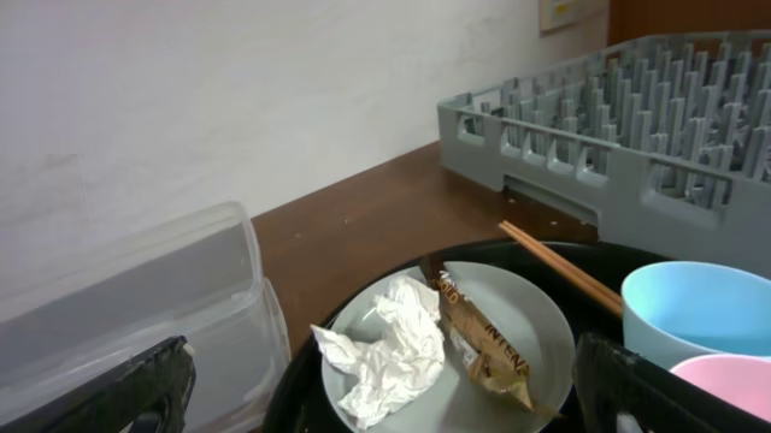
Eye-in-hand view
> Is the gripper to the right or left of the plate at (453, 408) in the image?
Left.
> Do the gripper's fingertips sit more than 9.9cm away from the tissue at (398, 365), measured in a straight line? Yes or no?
Yes.
